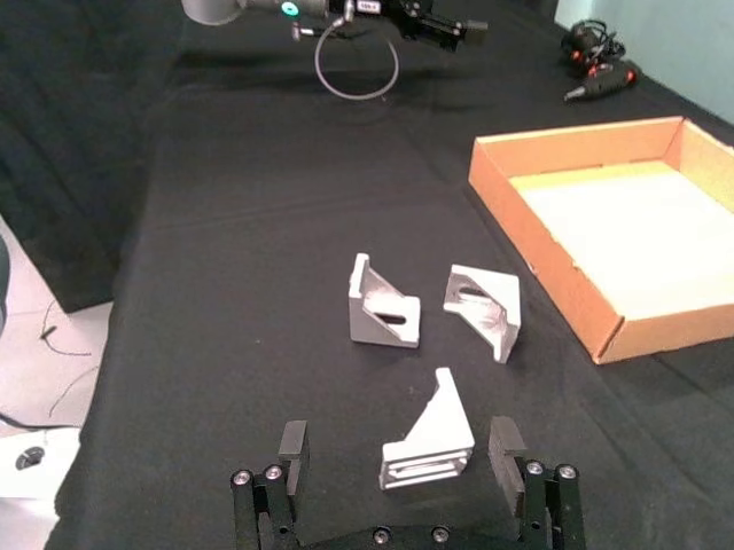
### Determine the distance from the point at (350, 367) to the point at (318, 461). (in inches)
2.2

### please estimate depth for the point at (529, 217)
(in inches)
11.9

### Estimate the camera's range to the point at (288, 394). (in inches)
9.5

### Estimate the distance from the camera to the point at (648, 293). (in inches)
11.8

